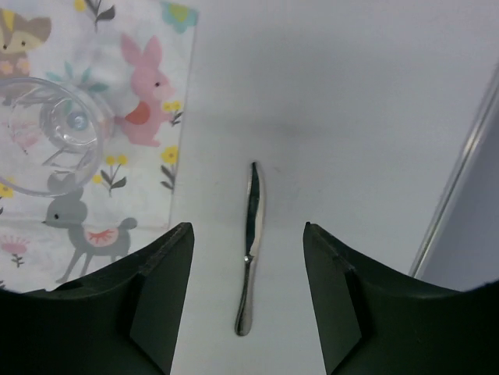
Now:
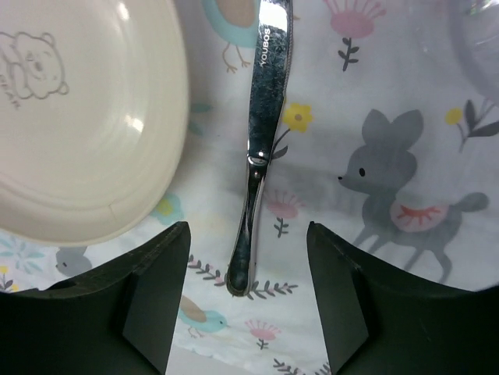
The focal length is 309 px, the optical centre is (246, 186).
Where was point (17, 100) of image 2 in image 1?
out of view
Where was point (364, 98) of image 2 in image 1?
[42, 174]
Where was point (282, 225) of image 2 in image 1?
[18, 258]
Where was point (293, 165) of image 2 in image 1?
[10, 218]
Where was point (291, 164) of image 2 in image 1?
[9, 218]
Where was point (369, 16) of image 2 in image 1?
[28, 131]
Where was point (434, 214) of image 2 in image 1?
[111, 233]
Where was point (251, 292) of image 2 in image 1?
hidden
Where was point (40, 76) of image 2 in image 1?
out of view
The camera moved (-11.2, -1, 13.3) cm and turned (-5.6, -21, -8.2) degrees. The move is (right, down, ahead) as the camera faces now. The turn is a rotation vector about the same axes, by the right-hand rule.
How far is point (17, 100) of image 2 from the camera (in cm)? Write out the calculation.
Same point in image 1: out of view, so can't triangulate
Depth by eye ≈ 17.2 cm
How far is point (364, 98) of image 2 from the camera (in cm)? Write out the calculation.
Same point in image 1: (42, 174)
Lens distortion: small
With the camera's turn undone = (42, 174) rotated by (5.6, 21, 8.2) degrees = (181, 130)
Disparity in x = 181 - 364 = -183 px
Pixels from centre = 181 - 246 = -65 px
Depth = (focal length * move right - pixels from centre * move ahead) / disparity = (309 * (-11.2) - (-65) * 13.3) / (-183) = (-3460.8 - (-864.5)) / (-183) = -2596.3 / (-183) = 14.2 cm
